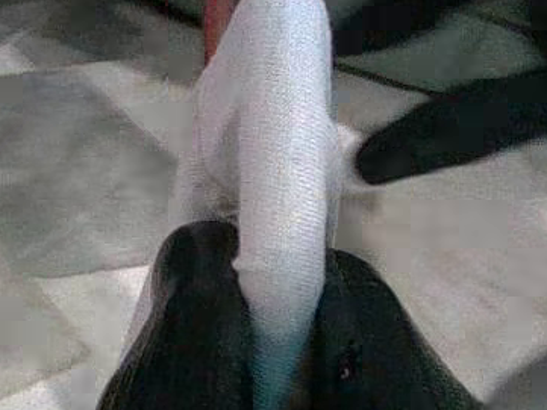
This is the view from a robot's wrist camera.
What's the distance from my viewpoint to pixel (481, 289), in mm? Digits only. 949
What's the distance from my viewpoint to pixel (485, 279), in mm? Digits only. 962
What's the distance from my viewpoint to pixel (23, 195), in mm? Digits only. 919
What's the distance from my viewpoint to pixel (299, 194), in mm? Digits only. 73
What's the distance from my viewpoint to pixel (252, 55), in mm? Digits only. 79
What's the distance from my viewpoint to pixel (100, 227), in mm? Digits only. 907
